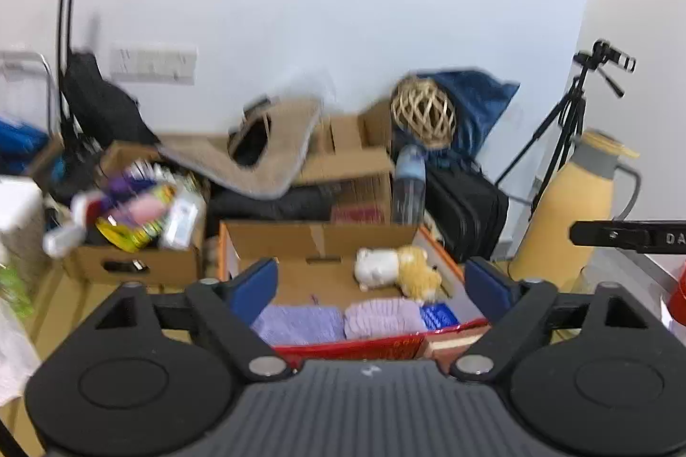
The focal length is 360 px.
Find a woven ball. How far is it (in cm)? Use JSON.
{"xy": [422, 110], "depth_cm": 97.4}
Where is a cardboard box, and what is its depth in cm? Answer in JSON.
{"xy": [101, 265], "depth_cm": 36.8}
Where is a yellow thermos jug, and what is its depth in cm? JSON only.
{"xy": [578, 194], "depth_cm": 52.4}
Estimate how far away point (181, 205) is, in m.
0.430
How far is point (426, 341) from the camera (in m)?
0.369
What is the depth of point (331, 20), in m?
0.932
